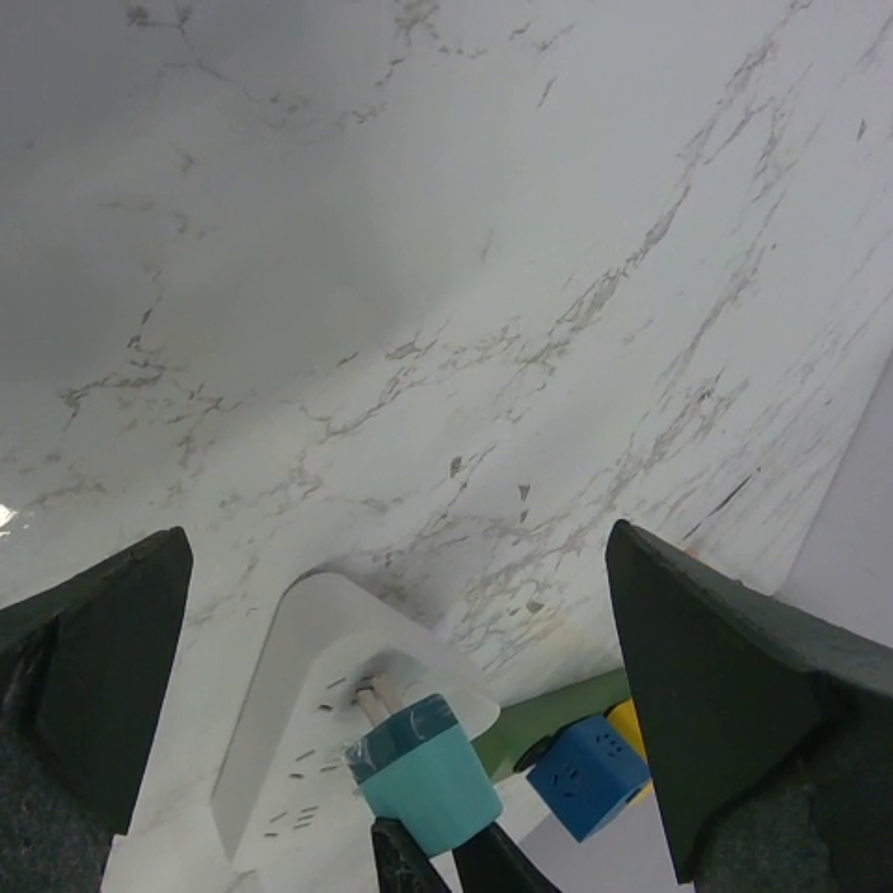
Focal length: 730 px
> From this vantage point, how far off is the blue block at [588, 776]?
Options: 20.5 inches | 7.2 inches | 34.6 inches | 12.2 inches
20.5 inches
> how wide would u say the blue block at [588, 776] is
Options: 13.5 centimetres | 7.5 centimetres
7.5 centimetres
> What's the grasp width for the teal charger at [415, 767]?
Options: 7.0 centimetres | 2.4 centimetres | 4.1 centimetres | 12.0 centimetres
4.1 centimetres
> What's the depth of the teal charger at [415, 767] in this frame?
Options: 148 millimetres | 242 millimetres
242 millimetres
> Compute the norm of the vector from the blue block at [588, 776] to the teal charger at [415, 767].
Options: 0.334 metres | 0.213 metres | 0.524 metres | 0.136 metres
0.334 metres
